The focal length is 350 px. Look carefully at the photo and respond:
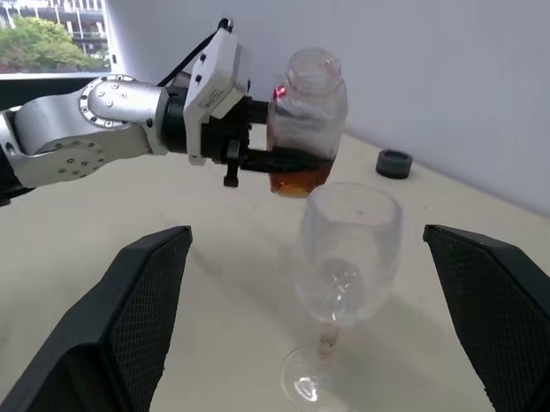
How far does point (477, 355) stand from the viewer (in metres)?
0.078

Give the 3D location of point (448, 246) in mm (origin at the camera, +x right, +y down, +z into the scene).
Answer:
(46, 11, 93)

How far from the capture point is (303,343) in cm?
31.5

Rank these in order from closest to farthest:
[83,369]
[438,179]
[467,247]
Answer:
1. [83,369]
2. [467,247]
3. [438,179]

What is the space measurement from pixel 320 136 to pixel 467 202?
0.425m

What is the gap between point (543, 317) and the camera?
6.1cm

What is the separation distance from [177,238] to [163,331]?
2.4 centimetres

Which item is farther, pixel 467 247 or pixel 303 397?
pixel 303 397

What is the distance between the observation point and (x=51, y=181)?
28.8 centimetres

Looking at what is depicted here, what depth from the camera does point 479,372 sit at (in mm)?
78

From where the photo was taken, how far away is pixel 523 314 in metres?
0.064

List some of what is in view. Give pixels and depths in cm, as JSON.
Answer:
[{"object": "bottle", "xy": [303, 124], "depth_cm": 25.8}]

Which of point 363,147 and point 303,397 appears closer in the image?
point 303,397

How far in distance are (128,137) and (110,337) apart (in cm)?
24.9

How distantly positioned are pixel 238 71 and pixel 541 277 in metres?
0.215

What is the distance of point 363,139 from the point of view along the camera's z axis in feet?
2.546

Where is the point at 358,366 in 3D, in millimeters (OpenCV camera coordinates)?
(72, 138, 298)

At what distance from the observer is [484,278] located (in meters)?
0.076
